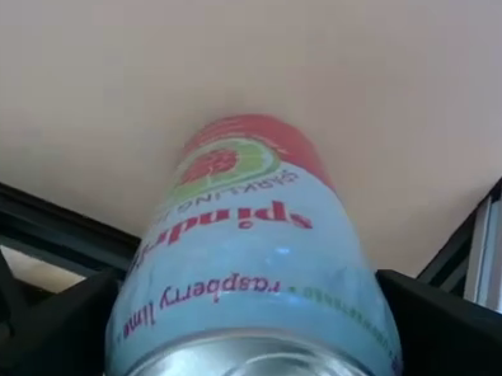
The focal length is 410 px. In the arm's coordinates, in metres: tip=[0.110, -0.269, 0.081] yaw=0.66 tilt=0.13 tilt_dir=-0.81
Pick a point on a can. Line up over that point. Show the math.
Can: at (253, 357)
Going straight down, the gripper lands at: (246, 289)
Gap right in the image ≈ -0.003 m
Gap up in the image ≈ 0.014 m (measured parallel to the ground, though from here the point appears below the landing spot)
Image right, in the arm's axes = (cos(yaw), sin(yaw)) = (cos(0.66), sin(0.66)) = (0.790, 0.613)
Image up, in the arm's axes = (-sin(yaw), cos(yaw)) = (-0.613, 0.790)
Move = gap right × image right + gap up × image up = -0.003 × (0.790, 0.613) + 0.014 × (-0.613, 0.790) = (-0.011, 0.009) m
Target = tip + move = (0.110, -0.269) + (-0.011, 0.009) = (0.099, -0.260) m
Distance to move = √((-0.011)² + 0.009²) = 0.014 m
Lined up already (within 0.02 m)? 0.014 < 0.02, so yes
